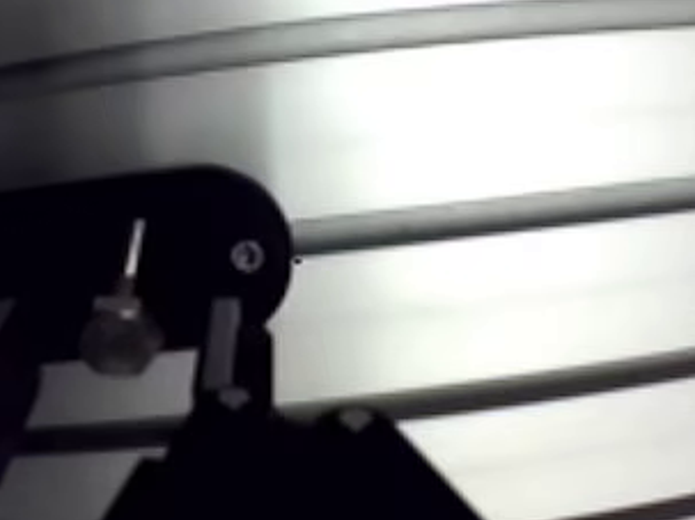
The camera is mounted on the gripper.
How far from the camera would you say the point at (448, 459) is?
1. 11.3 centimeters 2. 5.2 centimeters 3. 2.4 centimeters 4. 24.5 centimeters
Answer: 4
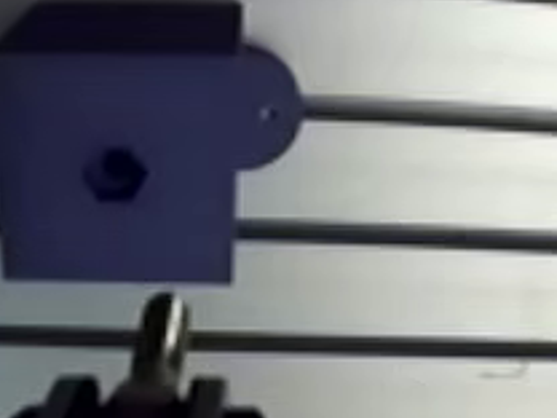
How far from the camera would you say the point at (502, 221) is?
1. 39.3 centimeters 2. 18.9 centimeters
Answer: 1
